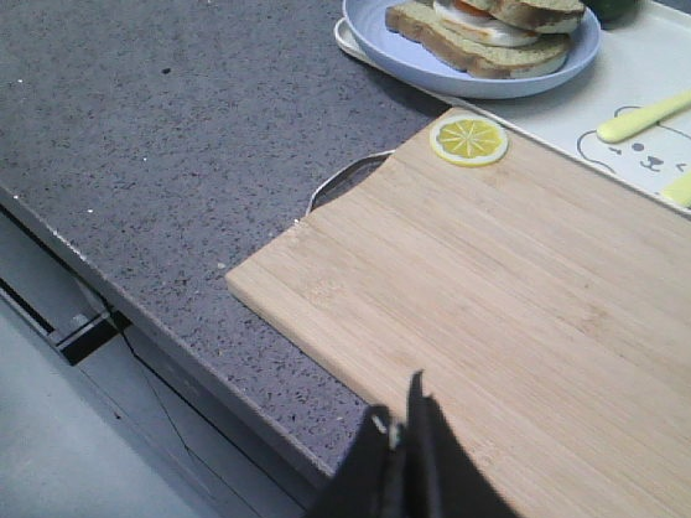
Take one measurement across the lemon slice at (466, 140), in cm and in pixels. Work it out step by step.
Physical span ≈ 5.8 cm
Edge pixels: (430, 140), (508, 140)
Span in pixels = 508 − 430 = 78 px
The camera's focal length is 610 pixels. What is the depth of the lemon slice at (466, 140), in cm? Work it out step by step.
Distance = focal length × physical span / span in pixels = 610 × 5.8 / 78 = 45.4 cm
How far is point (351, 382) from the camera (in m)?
0.335
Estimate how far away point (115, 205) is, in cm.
42.8
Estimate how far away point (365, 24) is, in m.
0.547
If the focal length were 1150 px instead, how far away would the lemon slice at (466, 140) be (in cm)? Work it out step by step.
Distance = focal length × physical span / span in pixels = 1150 × 5.8 / 78 = 85.5 cm
